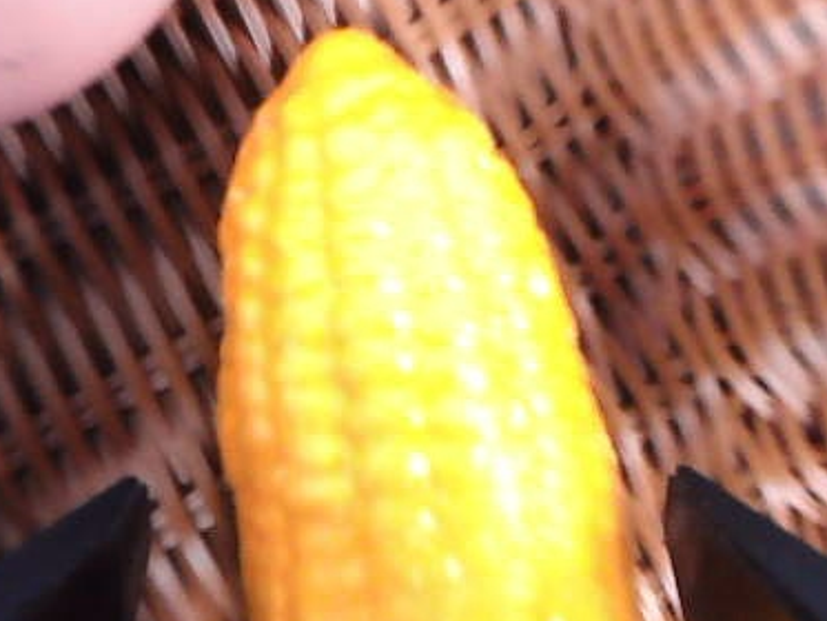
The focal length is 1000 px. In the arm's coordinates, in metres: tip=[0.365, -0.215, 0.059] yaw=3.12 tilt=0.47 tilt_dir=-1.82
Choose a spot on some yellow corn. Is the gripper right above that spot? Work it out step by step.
Yellow corn: at (417, 460)
Going straight down, the gripper lands at: (419, 500)
Offset right in the picture ≈ -0.003 m
Offset up in the picture ≈ 0.007 m
Picture right, in the arm's axes = (cos(yaw), sin(yaw)) = (cos(3.12), sin(3.12)) = (-1.000, 0.022)
Picture up, in the arm's axes = (-sin(yaw), cos(yaw)) = (-0.022, -1.000)
Move = offset right × picture right + offset up × picture up = -0.003 × (-1.000, 0.022) + 0.007 × (-0.022, -1.000) = (0.003, -0.007) m
New position = tip + move = (0.365, -0.215) + (0.003, -0.007) = (0.368, -0.222) m
Length of the move = √(0.003² + (-0.007)²) = 0.008 m
Lined up (within 0.02 m)? 0.008 < 0.02, so yes
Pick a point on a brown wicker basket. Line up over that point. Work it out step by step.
Brown wicker basket: at (794, 125)
Going straight down, the gripper lands at: (419, 500)
Offset right in the picture ≈ 0.049 m
Offset up in the picture ≈ 0.047 m
Picture right, in the arm's axes = (cos(yaw), sin(yaw)) = (cos(3.12), sin(3.12)) = (-1.000, 0.022)
Picture up, in the arm's axes = (-sin(yaw), cos(yaw)) = (-0.022, -1.000)
Move = offset right × picture right + offset up × picture up = 0.049 × (-1.000, 0.022) + 0.047 × (-0.022, -1.000) = (-0.050, -0.046) m
New position = tip + move = (0.365, -0.215) + (-0.050, -0.046) = (0.315, -0.261) m
Length of the move = √((-0.050)² + (-0.046)²) = 0.068 m
Lined up before the move (within 0.02 m)? 0.068 ≥ 0.02, so no
